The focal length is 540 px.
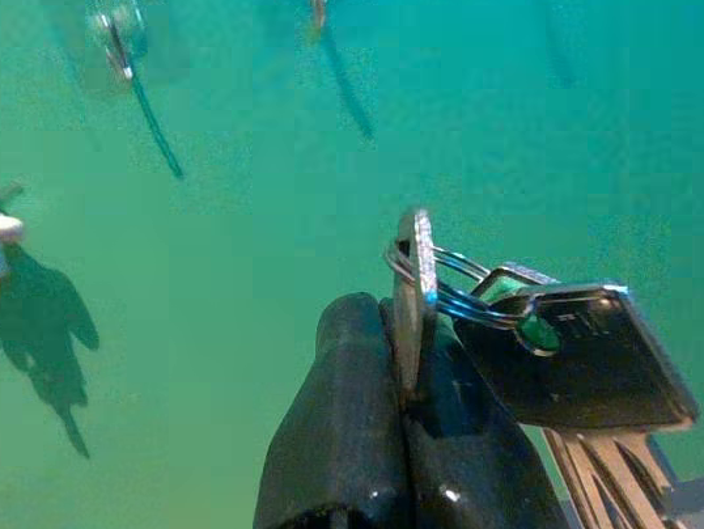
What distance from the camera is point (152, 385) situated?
30.1 cm

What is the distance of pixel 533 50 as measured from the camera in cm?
23.9

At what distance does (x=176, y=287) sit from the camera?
0.914ft

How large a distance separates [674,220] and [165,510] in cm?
34.3

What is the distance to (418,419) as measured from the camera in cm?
6.5

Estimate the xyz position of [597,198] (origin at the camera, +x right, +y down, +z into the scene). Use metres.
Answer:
(0.121, -0.033, 0.267)

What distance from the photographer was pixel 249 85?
0.796ft

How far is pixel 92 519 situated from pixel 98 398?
0.328 ft

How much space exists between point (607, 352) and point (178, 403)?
274 mm

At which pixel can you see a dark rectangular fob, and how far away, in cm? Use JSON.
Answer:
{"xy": [572, 369], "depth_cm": 8.3}

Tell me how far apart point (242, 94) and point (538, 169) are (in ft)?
0.472

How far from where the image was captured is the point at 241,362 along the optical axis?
29.6 cm

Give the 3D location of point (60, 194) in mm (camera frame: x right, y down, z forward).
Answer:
(-141, -34, 257)

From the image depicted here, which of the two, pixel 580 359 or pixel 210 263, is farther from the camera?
pixel 210 263

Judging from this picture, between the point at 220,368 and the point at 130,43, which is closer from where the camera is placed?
the point at 130,43

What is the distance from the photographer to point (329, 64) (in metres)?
0.240

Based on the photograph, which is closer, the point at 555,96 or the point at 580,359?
the point at 580,359

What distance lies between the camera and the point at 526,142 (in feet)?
0.837
